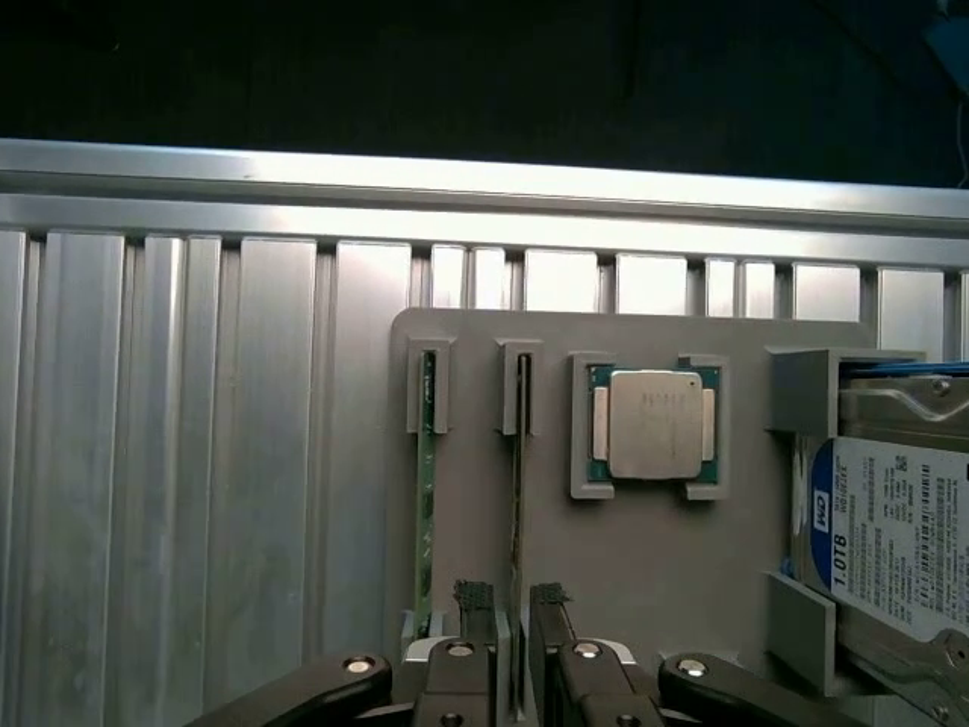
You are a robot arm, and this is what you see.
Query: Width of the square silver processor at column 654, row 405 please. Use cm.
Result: 3.7 cm
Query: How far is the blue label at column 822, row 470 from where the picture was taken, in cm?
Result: 22.4 cm
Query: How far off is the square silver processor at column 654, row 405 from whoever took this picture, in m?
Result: 0.234 m
